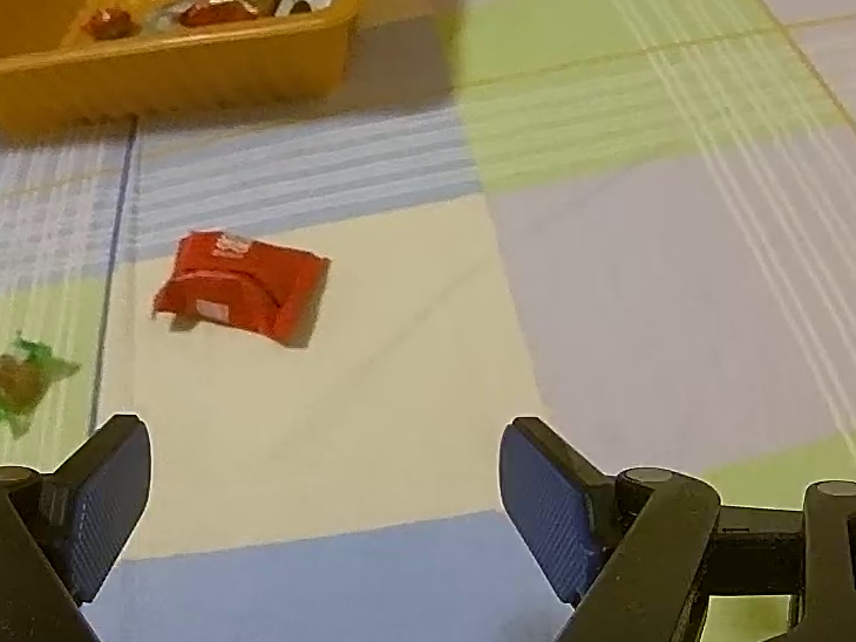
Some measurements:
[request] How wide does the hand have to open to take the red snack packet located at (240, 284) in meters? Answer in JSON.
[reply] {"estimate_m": 0.037}
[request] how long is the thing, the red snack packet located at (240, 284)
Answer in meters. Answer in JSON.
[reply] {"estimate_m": 0.061}
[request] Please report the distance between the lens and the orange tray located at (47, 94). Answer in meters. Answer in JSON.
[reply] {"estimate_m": 0.467}
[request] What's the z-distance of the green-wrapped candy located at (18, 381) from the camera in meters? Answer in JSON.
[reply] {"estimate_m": 0.355}
